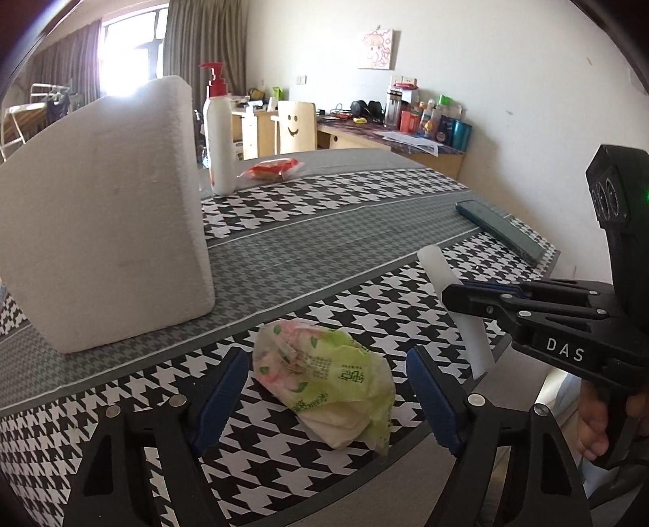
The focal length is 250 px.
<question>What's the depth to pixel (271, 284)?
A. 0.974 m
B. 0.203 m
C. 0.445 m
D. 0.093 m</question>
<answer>B</answer>
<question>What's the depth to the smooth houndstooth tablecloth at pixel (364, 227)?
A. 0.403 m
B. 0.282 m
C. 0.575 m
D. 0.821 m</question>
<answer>B</answer>
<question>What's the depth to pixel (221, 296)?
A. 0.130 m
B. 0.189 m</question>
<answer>B</answer>
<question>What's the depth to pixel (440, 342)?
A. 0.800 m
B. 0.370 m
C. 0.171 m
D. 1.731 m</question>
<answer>C</answer>
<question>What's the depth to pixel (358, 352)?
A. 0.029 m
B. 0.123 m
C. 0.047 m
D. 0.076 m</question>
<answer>B</answer>
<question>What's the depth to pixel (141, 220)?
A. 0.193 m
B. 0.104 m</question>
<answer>B</answer>
